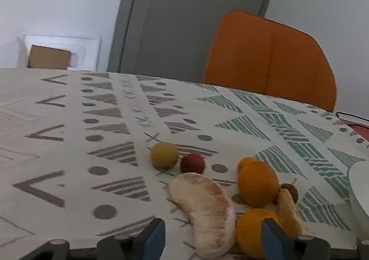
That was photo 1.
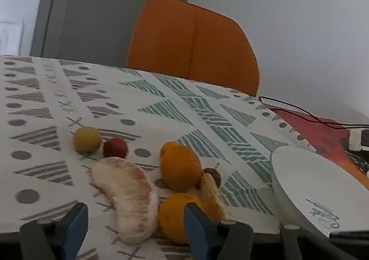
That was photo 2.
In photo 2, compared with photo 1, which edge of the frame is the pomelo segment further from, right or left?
right
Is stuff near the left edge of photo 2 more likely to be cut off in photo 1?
no
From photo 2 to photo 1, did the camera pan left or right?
left
